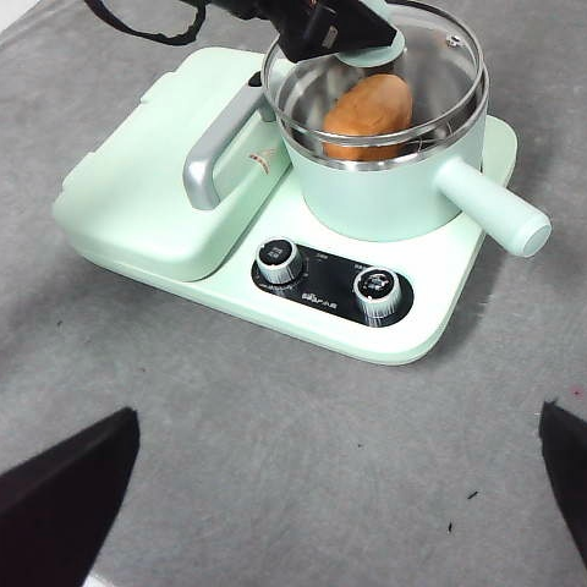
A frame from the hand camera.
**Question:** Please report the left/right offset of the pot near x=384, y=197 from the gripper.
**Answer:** right: 32 mm

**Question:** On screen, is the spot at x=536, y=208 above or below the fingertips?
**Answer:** above

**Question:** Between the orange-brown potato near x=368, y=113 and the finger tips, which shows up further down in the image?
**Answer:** the finger tips

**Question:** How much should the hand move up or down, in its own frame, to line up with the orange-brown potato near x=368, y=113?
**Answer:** up: 48 mm

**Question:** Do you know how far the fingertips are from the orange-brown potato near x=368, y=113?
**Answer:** 320 mm

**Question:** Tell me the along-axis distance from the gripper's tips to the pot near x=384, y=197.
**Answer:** 286 mm

